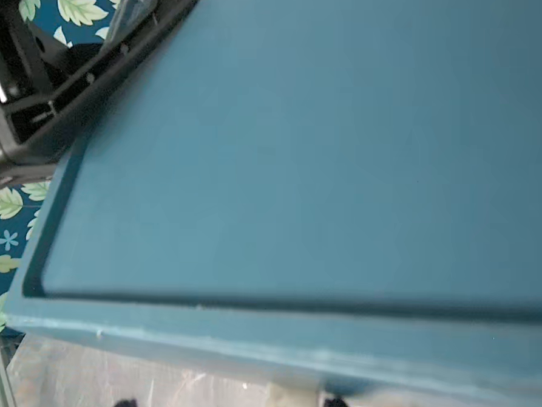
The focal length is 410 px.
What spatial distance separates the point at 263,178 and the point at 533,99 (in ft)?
0.15

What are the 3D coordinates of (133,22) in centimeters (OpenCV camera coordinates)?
(-4.7, -5.8, 13.2)

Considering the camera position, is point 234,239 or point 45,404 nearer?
point 234,239

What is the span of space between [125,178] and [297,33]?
0.06m

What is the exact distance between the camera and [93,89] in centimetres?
12.6

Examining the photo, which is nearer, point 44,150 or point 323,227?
point 323,227

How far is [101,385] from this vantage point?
42.9 centimetres

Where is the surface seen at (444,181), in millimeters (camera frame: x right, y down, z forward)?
(26, -3, 69)

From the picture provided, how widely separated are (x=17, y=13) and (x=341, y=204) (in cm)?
12.1

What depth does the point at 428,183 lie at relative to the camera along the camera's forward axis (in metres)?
0.07

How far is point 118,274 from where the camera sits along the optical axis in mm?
102

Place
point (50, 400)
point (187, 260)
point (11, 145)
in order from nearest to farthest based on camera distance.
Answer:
point (187, 260), point (11, 145), point (50, 400)

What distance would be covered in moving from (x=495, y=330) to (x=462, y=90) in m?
0.04

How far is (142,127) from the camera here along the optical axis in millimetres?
123

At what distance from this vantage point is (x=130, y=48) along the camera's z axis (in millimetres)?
134

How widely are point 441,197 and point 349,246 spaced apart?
0.02 metres

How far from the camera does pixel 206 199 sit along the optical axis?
9.6cm

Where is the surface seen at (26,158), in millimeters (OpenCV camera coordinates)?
(-78, -14, 119)

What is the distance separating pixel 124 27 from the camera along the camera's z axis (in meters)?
0.14

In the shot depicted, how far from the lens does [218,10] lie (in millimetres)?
128

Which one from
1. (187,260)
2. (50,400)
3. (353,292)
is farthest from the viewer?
(50,400)
